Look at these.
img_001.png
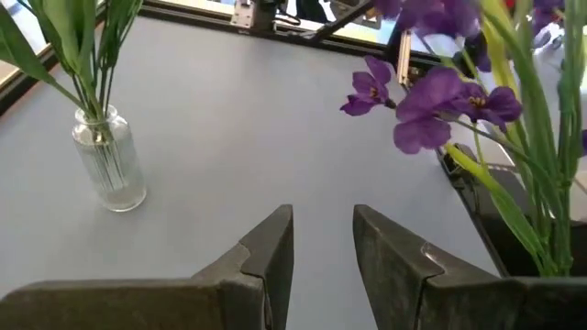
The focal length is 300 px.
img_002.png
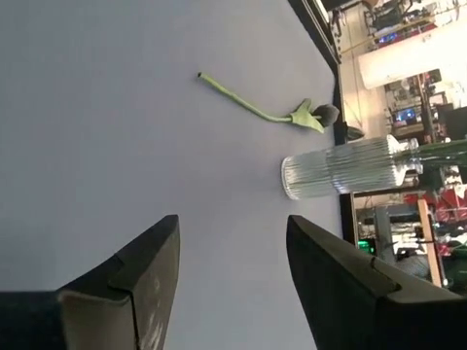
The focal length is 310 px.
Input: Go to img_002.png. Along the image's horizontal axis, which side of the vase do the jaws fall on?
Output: Left.
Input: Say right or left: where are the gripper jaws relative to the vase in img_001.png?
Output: Right.
